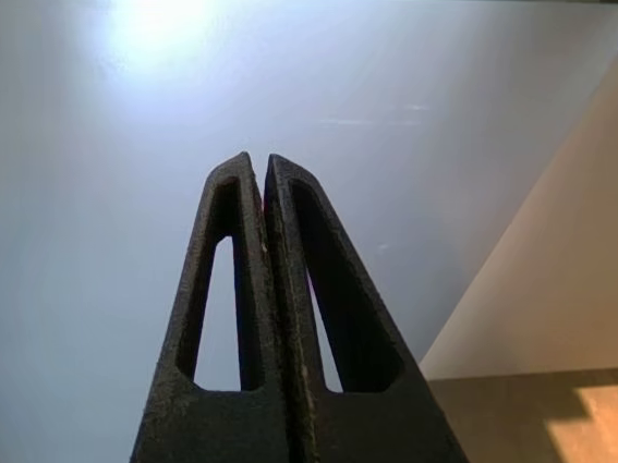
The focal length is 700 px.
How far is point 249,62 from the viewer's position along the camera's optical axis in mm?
490

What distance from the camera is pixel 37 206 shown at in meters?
0.537

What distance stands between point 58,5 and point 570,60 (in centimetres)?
38.6

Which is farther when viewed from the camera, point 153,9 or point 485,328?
point 485,328

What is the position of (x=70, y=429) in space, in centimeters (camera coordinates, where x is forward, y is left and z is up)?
(82.6, 29.1, -24.1)

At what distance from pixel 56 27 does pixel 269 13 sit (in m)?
0.142

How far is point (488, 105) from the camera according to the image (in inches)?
22.90

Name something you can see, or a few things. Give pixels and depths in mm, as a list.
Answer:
- pale-blue bottom panel (154, 220): 584 mm

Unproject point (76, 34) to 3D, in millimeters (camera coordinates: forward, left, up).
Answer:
(437, 153, 130)

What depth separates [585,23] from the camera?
21.44 inches

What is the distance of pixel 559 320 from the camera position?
1.023 meters

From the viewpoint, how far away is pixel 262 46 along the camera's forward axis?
1.589 ft

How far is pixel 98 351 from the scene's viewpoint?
712mm

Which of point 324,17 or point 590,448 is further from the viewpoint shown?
point 590,448

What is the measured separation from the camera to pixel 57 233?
566 mm

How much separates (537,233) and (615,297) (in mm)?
257
